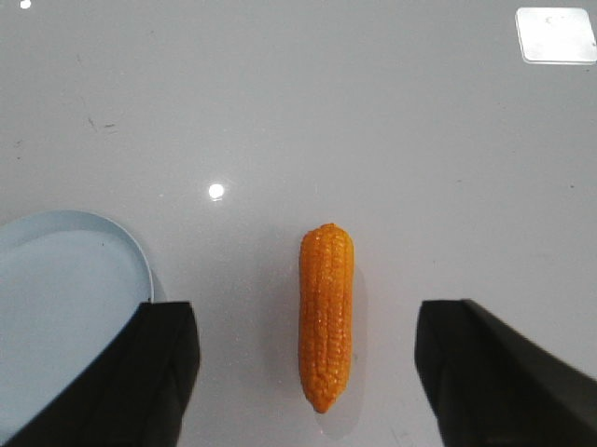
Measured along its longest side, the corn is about fourteen centimetres.
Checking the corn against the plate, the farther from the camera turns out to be the plate.
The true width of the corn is four centimetres.
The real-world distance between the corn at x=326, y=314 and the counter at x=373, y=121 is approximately twenty-one centimetres.
